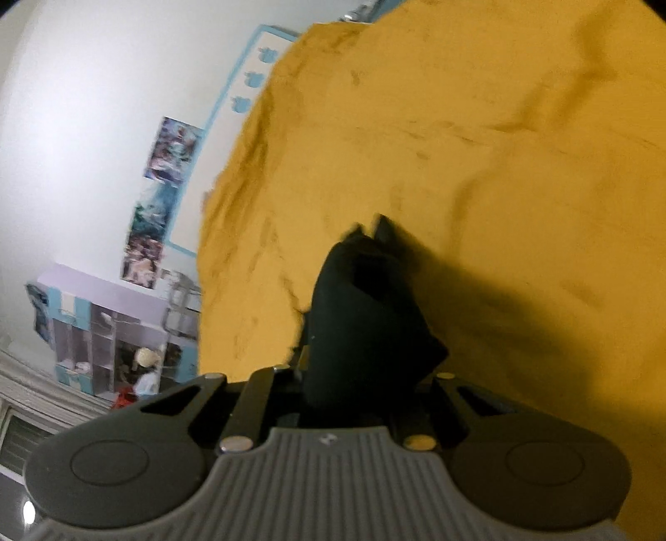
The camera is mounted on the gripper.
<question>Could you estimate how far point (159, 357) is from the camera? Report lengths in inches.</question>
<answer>79.6 inches.</answer>
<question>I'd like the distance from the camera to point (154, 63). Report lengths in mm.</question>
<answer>1339 millimetres.</answer>
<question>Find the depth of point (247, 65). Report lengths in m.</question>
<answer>1.477 metres.</answer>
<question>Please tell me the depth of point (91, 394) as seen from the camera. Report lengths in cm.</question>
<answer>232.9 centimetres.</answer>
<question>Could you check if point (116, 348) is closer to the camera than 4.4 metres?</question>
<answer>Yes.</answer>
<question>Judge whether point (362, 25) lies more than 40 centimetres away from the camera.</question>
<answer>Yes.</answer>
